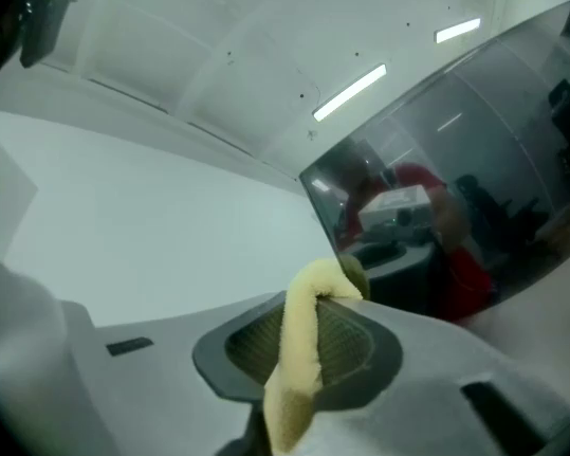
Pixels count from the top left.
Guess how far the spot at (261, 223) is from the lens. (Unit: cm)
around 188.9 cm
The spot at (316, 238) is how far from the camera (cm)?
around 276.8 cm
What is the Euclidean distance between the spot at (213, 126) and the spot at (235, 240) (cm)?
around 198.7 cm
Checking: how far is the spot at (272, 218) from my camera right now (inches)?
around 82.7 in
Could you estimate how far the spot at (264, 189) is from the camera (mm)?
around 2325 mm
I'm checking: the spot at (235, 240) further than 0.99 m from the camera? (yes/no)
yes
